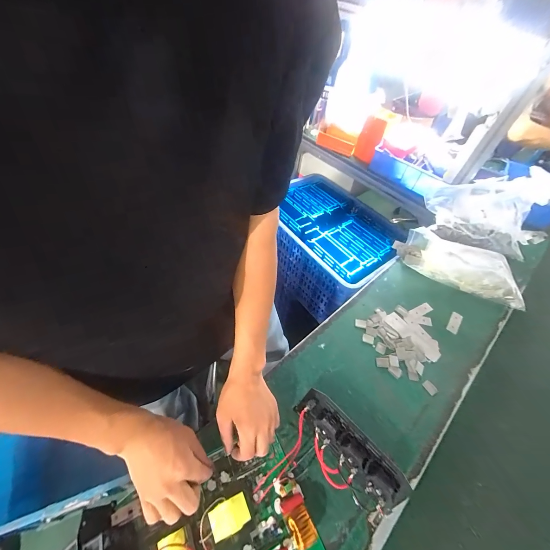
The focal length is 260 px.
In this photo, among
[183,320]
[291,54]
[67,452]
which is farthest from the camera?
[67,452]

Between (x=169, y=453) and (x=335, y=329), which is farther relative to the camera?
(x=335, y=329)

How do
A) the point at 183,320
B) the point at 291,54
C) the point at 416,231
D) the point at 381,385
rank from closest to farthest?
the point at 291,54 → the point at 183,320 → the point at 381,385 → the point at 416,231

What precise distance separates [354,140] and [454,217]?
0.547 metres

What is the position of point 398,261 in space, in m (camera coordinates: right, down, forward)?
(0.341, -0.036, 0.724)

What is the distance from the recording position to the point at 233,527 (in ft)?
1.092

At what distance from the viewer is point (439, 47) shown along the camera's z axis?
0.931 m

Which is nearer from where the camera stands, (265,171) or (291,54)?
(291,54)

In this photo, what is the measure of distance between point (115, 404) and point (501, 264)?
0.840 metres

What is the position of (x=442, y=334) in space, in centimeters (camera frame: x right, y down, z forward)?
(37.4, 13.2, 58.8)

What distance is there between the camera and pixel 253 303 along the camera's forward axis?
370mm

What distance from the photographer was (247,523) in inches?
13.30

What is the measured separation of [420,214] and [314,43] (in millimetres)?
834

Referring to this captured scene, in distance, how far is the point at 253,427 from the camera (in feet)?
1.208

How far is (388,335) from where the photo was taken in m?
0.562

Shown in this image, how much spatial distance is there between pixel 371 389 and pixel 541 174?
0.821 meters

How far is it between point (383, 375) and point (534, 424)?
1.083 metres

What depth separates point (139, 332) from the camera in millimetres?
332

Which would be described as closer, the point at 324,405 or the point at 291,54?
the point at 291,54

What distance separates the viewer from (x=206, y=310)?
1.188ft

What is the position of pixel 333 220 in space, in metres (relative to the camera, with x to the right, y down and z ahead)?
(0.240, -0.223, 1.074)

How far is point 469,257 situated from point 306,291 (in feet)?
1.839

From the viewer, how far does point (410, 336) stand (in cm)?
56.1
